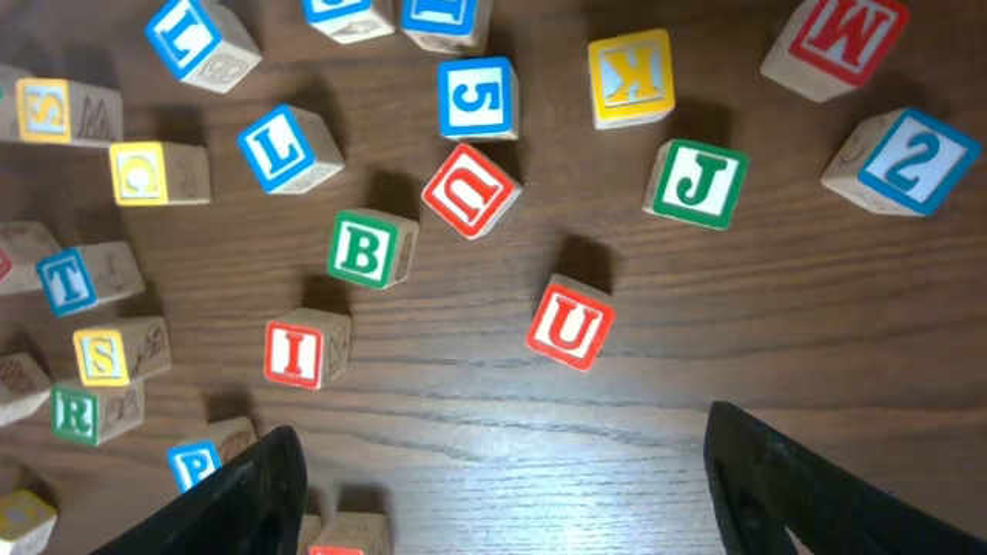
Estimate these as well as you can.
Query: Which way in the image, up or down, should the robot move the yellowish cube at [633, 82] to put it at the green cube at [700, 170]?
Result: Down
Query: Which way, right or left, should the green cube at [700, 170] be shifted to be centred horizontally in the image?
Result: Left
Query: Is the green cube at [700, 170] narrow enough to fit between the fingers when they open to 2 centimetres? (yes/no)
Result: No
